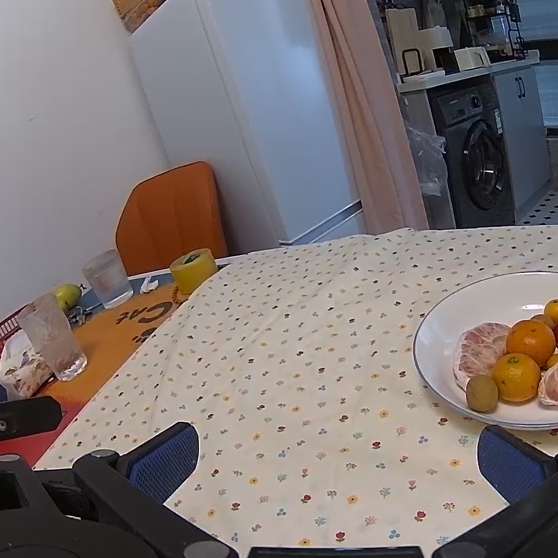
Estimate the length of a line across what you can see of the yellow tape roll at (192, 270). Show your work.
Actual span ~ 7.9 cm
Edge pixels: (174, 281), (214, 260)
Span in pixels = sqrt((214 - 174)**2 + (281 - 260)**2) = 45 px
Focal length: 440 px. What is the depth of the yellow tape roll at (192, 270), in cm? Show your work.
Depth = focal length * actual span / span in pixels = 440 * 7.9 / 45 = 77.2 cm
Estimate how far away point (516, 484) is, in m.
0.100
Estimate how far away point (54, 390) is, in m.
0.573
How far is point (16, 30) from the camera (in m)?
0.884
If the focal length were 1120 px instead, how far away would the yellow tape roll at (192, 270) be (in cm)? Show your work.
Depth = focal length * actual span / span in pixels = 1120 * 7.9 / 45 = 196.6 cm
